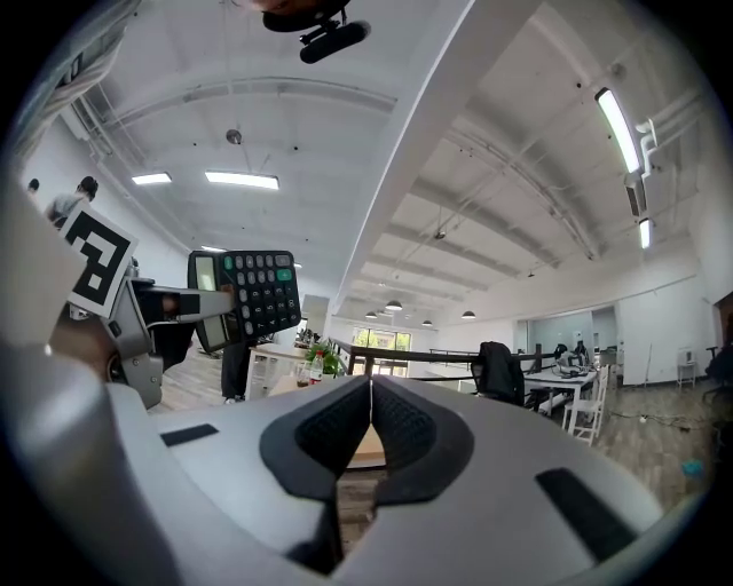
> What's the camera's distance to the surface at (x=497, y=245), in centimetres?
389.5 centimetres.
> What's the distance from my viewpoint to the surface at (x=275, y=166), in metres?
About 2.533 metres.
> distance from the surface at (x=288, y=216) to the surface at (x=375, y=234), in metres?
I'd say 3.334 metres.
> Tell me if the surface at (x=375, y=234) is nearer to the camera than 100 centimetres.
nope
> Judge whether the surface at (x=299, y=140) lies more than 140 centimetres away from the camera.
yep
